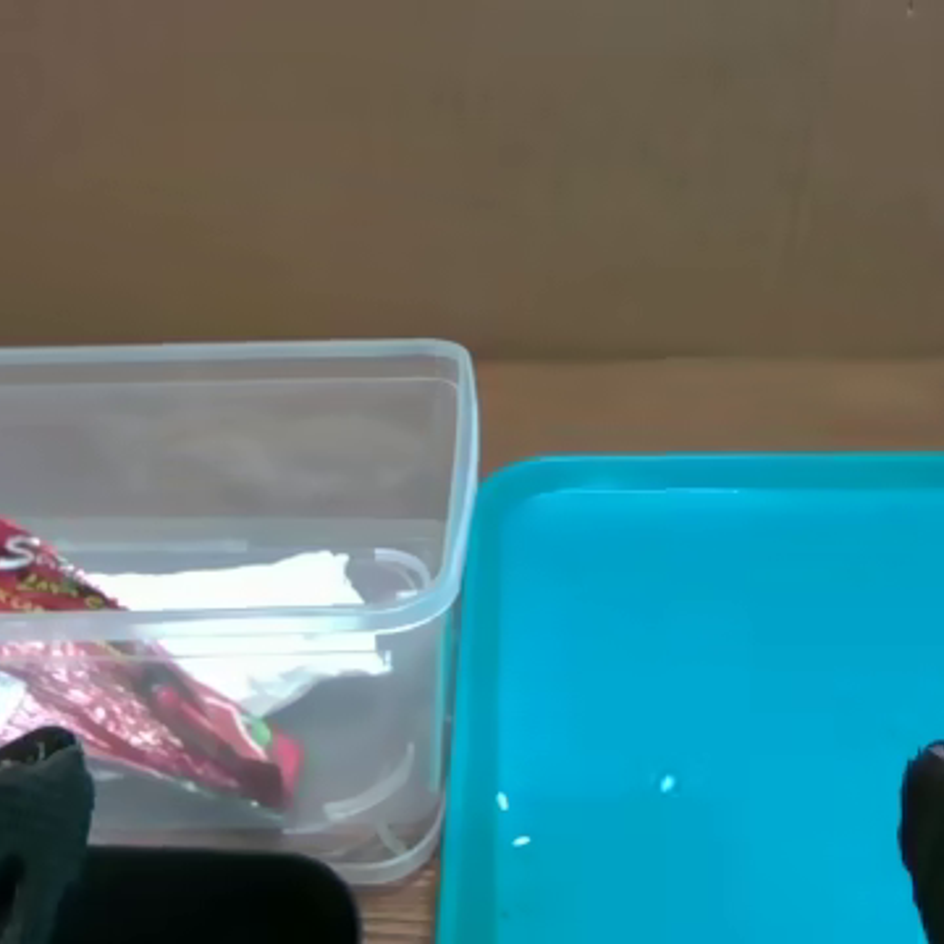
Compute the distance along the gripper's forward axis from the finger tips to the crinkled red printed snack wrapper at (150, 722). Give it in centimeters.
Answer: 12.9 cm.
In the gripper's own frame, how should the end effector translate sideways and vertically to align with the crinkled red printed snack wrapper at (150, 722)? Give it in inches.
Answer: Left: 4.2 in; down: 4.3 in.
